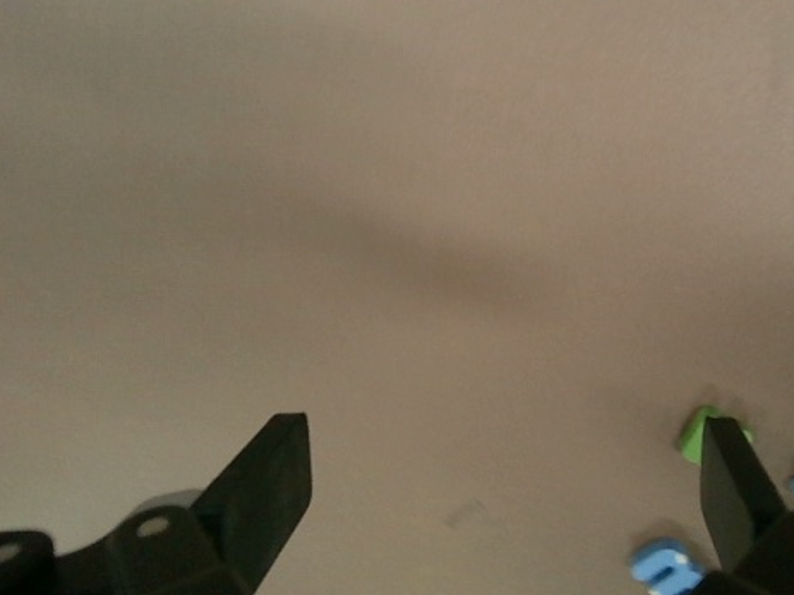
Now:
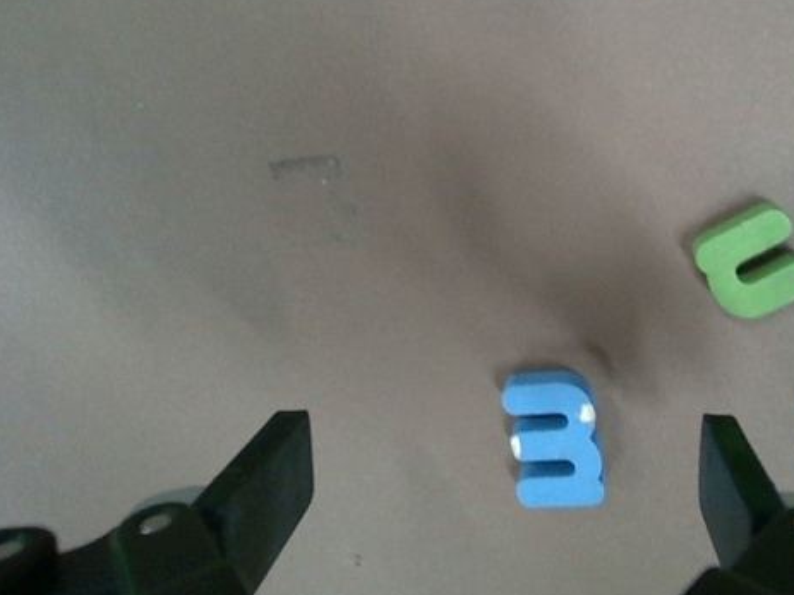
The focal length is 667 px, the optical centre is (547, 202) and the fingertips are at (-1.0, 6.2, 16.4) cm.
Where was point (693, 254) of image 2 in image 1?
[682, 454]
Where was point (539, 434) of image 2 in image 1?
[663, 582]
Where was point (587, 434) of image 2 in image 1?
[688, 569]
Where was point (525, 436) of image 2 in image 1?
[657, 587]
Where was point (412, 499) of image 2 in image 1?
out of view
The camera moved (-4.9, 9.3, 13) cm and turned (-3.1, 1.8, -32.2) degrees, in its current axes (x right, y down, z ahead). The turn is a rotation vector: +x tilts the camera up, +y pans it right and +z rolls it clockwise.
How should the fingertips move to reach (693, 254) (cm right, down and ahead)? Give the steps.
Match in image 1: (682, 454)
Lens distortion: small
Without the rotation = (682, 454) rotated by (3.1, -1.8, 32.2) degrees = (517, 441)
Disparity in y = 441 − 254 = 187 px
Pixels from centre = 441 − 202 = 239 px
Depth = (focal length × move down − pixels from centre × move ahead) ÷ disparity = (667 × 9.3 − 239 × 13) ÷ 187 = (6203.1 − 3107) ÷ 187 = 3096.1 ÷ 187 = 16.6 cm
Right of the camera = (x − centre x) × depth ÷ focal length = (693 − 547) × 16.6 ÷ 667 = 3.6 cm
Down from the camera = (y − centre y) × depth ÷ focal length = (254 − 202) × 16.6 ÷ 667 = 1.3 cm
Offset = (right, down, depth) − fingertips = (3.6, 1.3, 16.6) − (-1.0, 6.2, 16.4) = (4.6, -4.9, 0.2) cm
Between the fingers? no
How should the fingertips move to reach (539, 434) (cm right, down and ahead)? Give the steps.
Match in image 1: (663, 582)
Lens distortion: small
Without the rotation = (663, 582) rotated by (3.1, -1.8, 32.2) degrees = (436, 535)
Disparity in x = 436 − 539 = -103 px
Pixels from centre = 436 − 547 = -111 px
Depth = (focal length × move right − pixels from centre × move ahead) ÷ disparity = (667 × (-4.9) − (-111) × 13) ÷ (-103) = (-3268.3 − (-1443)) ÷ (-103) = -1825.3 ÷ (-103) = 17.7 cm
Right of the camera = (x − centre x) × depth ÷ focal length = (539 − 547) × 17.7 ÷ 667 = -0.2 cm
Down from the camera = (y − centre y) × depth ÷ focal length = (434 − 202) × 17.7 ÷ 667 = 6.2 cm
Offset = (right, down, depth) − fingertips = (-0.2, 6.2, 17.7) − (-1.0, 6.2, 16.4) = (0.8, 0.0, 1.3) cm
Between the fingers? maybe
